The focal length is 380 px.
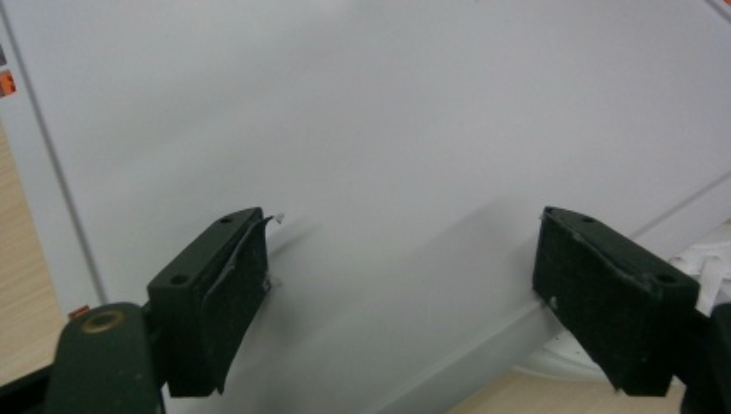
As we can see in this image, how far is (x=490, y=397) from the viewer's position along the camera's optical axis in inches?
9.74

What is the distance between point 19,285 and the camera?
257 millimetres

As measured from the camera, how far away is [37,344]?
0.805 ft

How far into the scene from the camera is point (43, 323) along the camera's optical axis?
0.249 metres

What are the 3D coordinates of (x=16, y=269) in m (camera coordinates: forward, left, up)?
(0.259, 0.244, -0.044)

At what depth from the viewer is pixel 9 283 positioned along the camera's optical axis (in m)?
0.256

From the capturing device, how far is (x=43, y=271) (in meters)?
0.260

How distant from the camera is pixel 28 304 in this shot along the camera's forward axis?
0.253 meters

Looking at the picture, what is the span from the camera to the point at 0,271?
0.849 ft

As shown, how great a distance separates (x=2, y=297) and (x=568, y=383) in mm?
388

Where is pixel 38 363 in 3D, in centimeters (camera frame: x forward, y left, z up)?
(24.2, 21.3, -10.1)
